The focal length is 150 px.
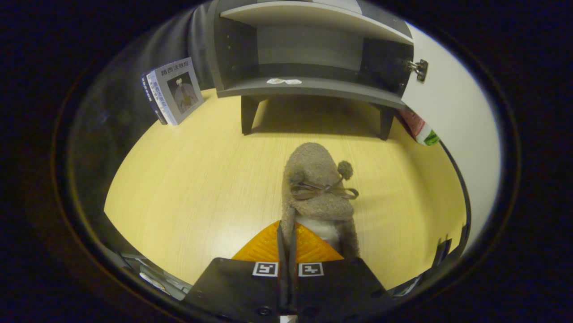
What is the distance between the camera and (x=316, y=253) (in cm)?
8.5

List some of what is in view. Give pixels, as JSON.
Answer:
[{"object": "fuzzy brown slipper", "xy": [315, 184]}, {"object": "pale wood tabletop", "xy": [187, 193]}]

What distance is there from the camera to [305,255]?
0.267ft
